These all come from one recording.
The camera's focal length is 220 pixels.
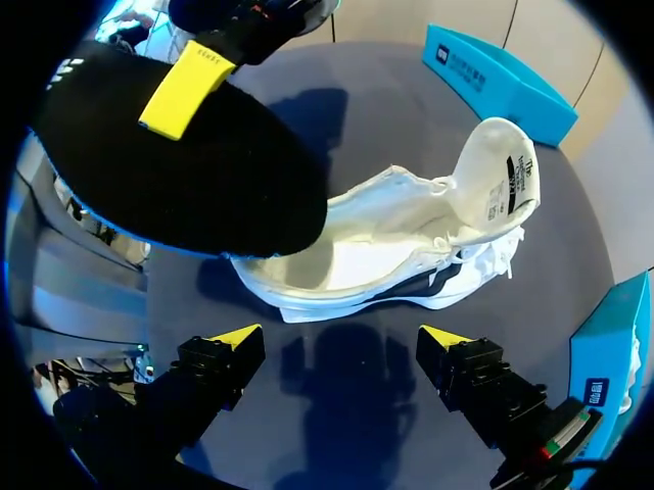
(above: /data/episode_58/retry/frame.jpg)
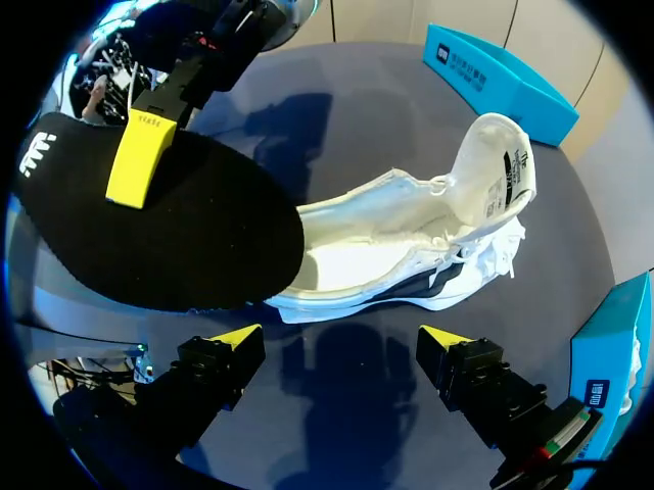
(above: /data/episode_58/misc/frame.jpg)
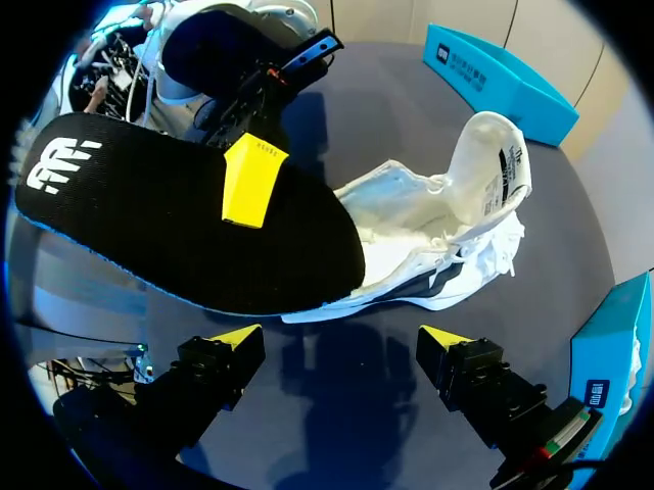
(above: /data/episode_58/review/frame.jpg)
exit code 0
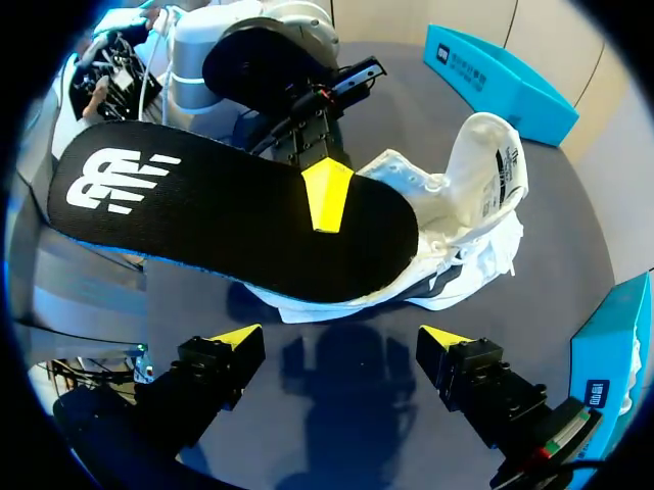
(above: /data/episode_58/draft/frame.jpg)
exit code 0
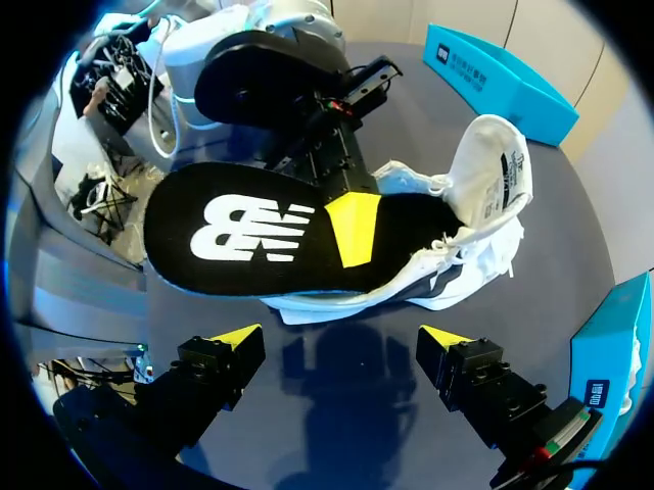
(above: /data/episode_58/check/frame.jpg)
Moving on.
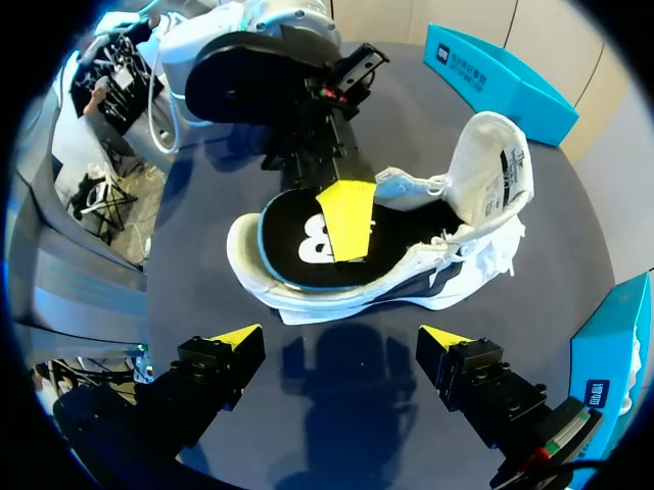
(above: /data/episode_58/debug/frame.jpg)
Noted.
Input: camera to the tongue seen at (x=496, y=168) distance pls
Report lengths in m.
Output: 0.095
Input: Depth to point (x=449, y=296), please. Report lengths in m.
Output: 0.182
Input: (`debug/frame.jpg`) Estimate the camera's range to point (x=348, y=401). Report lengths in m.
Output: 0.180
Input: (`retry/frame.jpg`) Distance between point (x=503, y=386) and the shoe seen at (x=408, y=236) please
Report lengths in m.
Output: 0.165
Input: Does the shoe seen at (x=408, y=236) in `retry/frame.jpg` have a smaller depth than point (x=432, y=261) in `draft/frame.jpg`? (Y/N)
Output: N
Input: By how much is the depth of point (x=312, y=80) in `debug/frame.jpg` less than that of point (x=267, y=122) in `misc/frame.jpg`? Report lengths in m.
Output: 0.223
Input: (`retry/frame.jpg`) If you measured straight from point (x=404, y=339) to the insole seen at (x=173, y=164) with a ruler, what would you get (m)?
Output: 0.227
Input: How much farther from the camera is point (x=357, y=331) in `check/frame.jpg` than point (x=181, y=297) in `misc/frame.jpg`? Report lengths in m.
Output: 0.138
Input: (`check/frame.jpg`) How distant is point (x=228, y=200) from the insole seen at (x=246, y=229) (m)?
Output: 0.015
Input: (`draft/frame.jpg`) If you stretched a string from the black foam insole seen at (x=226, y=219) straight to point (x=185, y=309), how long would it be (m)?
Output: 0.223
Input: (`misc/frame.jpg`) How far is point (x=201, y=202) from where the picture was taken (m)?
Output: 0.076
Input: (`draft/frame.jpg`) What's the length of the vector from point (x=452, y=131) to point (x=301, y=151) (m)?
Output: 0.316
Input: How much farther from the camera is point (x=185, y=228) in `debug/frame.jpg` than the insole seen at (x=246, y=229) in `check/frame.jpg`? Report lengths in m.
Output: 0.171
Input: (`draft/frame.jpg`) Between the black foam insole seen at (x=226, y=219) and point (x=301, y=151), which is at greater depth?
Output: point (x=301, y=151)
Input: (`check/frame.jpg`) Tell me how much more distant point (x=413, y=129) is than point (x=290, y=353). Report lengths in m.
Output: 0.098
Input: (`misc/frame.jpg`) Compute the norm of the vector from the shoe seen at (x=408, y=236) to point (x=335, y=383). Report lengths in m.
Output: 0.163
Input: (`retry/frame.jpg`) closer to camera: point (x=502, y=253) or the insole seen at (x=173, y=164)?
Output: insole seen at (x=173, y=164)
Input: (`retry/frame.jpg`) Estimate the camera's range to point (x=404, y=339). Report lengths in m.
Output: 0.201
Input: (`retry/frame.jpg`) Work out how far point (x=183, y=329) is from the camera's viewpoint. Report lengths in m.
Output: 0.208
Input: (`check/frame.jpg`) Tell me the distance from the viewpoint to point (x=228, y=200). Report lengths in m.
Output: 0.080
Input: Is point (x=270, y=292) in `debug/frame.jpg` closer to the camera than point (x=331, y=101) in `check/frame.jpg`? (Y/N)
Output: N
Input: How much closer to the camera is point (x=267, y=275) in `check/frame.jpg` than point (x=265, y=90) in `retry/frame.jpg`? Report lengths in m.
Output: 0.281
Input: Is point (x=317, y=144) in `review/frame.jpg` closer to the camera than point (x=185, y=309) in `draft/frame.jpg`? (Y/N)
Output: N
